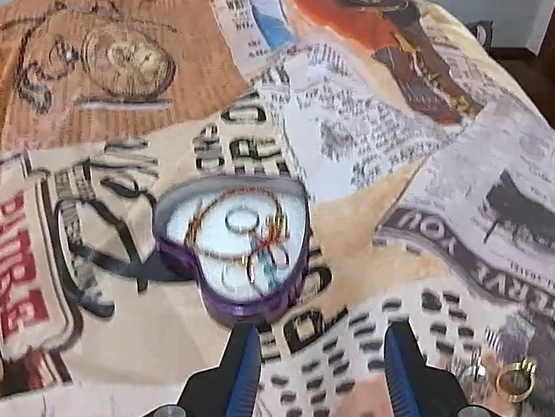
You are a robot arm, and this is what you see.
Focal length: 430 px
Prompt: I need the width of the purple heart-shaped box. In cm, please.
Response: 9.1 cm.

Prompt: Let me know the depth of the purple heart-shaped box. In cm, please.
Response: 23.0 cm.

